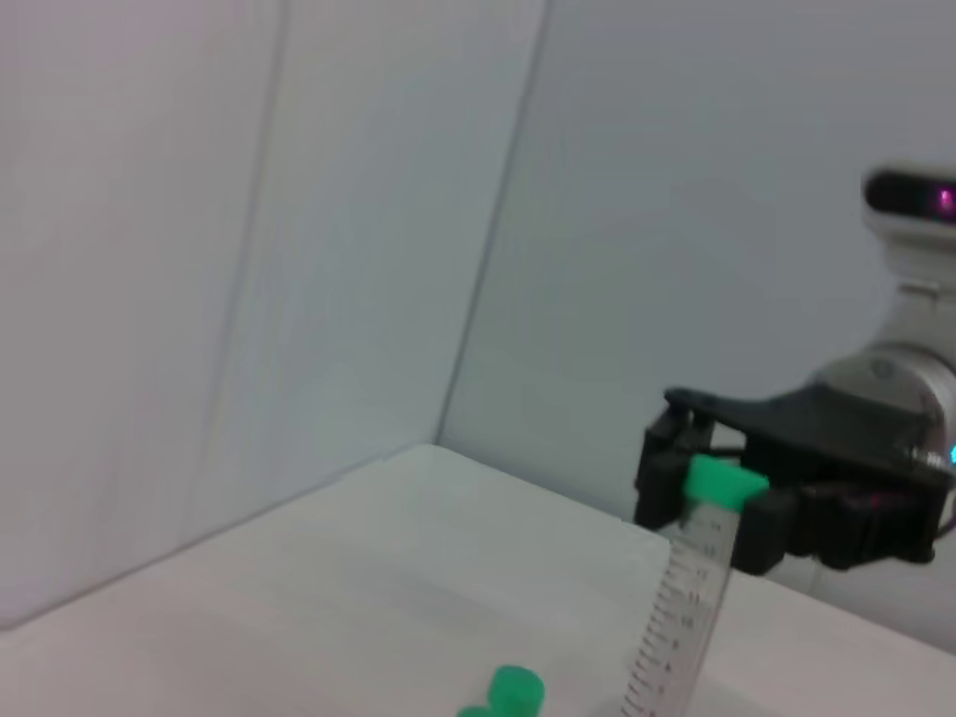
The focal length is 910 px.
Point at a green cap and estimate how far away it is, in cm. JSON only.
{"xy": [516, 693], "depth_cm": 33.8}
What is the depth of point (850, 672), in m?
0.704
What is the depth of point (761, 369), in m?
0.830
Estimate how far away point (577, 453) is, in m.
0.905
